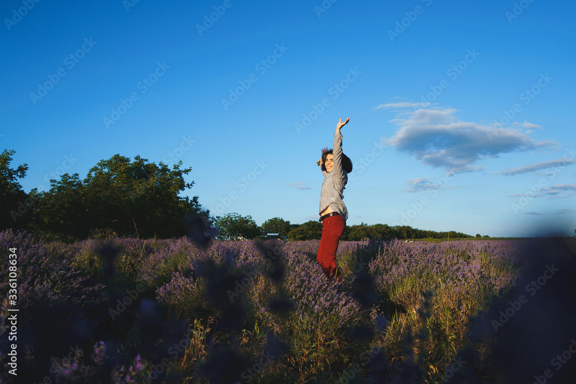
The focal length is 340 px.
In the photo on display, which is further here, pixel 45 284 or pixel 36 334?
pixel 45 284

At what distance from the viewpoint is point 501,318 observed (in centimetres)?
245

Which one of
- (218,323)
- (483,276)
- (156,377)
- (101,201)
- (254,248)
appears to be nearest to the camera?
(156,377)

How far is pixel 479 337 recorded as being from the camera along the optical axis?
248 cm

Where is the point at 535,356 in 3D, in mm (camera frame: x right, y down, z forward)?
(1525, 1013, 2076)

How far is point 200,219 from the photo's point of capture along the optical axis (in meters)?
5.03

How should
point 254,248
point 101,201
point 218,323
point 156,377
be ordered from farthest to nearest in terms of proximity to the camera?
point 101,201 > point 254,248 > point 218,323 > point 156,377

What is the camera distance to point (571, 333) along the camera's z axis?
6.68 feet

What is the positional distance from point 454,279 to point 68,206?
1559cm

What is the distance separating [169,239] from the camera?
7.63 meters

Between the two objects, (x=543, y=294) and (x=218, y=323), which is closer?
(x=543, y=294)

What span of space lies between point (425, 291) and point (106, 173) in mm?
22509

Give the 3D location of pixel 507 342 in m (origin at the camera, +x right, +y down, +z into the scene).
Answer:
(1.49, 1.03, 2.29)

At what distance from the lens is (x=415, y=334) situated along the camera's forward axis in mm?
2715

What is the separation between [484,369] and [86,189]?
1671 cm

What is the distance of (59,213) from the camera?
1459 cm

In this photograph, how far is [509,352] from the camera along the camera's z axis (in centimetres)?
227

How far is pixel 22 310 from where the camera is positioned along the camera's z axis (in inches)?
95.7

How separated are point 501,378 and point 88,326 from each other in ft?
9.65

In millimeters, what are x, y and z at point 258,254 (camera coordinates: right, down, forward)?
(-371, 802, 4309)

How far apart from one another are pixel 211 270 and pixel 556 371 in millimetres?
2897

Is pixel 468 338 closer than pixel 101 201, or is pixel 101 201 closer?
pixel 468 338

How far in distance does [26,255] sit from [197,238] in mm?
2078
